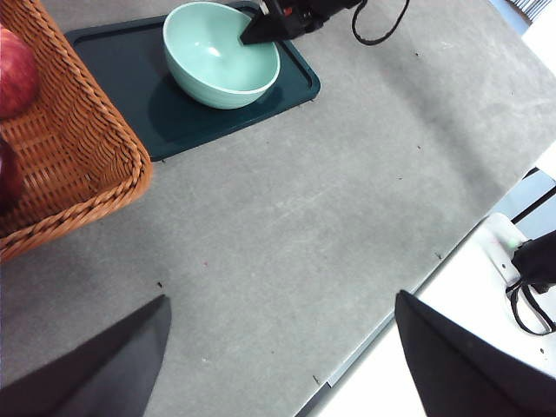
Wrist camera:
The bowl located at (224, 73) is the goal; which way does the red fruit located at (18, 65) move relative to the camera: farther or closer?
Farther.
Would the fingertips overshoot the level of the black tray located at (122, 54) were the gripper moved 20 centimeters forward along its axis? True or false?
False.
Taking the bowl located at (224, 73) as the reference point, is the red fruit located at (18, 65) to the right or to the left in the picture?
Left.
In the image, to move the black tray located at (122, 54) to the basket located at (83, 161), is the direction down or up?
Down.
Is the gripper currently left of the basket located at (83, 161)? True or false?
False.
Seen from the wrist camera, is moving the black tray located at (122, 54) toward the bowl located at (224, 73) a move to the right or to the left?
Right.
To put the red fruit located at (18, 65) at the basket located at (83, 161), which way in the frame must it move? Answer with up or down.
Down.
